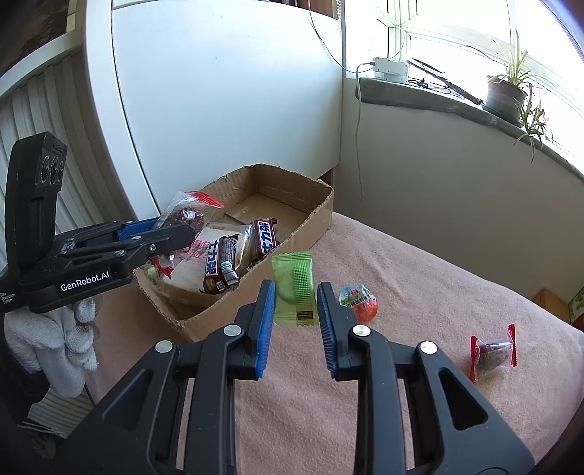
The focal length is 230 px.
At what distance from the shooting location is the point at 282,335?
21.2cm

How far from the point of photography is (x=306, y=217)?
13.63 inches

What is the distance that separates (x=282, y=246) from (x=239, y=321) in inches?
5.64

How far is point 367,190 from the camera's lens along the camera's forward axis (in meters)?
0.737

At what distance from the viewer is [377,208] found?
74.3 cm

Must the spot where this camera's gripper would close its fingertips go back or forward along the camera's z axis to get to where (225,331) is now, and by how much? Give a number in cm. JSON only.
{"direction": "back", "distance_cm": 5.4}

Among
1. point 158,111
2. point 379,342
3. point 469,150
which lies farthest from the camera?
point 469,150

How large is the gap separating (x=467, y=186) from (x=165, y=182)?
2.400 feet

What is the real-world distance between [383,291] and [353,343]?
0.630 feet

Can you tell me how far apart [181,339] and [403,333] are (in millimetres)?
241

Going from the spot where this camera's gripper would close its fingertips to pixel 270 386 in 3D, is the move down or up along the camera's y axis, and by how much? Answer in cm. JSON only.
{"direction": "down", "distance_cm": 10.7}

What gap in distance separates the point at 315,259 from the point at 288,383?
0.512ft

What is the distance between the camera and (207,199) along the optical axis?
7.37 inches

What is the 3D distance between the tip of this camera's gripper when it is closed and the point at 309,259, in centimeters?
2.1

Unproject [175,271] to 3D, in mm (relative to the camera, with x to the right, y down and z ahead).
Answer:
(-136, 48, 231)

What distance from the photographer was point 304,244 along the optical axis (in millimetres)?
276

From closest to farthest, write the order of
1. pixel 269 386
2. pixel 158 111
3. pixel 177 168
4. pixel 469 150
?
pixel 269 386, pixel 158 111, pixel 177 168, pixel 469 150

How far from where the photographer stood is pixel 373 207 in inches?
29.73

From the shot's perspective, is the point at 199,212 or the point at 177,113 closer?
the point at 199,212

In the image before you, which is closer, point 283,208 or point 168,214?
point 168,214

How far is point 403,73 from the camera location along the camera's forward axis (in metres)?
0.522

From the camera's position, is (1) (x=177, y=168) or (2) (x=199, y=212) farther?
(1) (x=177, y=168)

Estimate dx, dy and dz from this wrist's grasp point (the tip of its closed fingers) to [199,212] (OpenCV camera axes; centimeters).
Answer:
(-7.9, -5.2, 4.5)

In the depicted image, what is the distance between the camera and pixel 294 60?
40.5 centimetres

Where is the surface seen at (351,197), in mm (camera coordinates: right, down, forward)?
(213, -120, 798)

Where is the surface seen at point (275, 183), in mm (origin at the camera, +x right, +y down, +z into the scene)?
(-31, -77, 369)

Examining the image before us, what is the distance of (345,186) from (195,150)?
57.9cm
